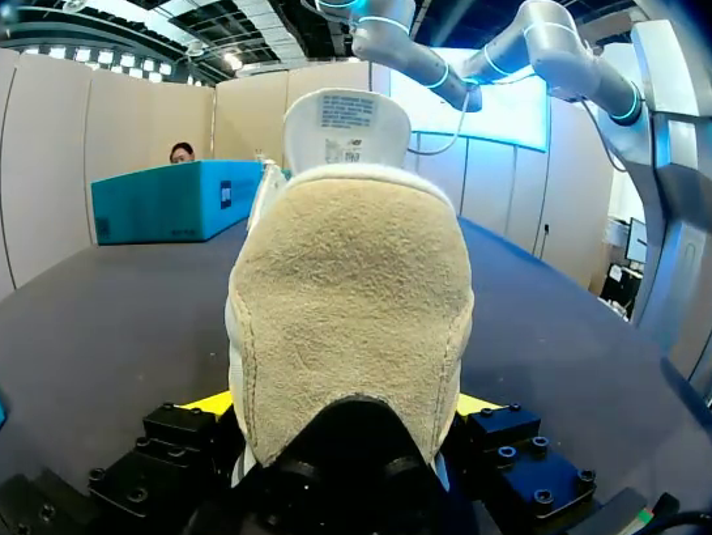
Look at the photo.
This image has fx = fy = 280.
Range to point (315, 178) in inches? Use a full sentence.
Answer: The distance from the camera to point (315, 178) comes out to 2.6in.
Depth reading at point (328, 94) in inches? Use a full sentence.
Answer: The camera depth at point (328, 94) is 5.7in.
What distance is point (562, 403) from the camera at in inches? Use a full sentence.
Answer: Point (562, 403) sits 5.2in from the camera.
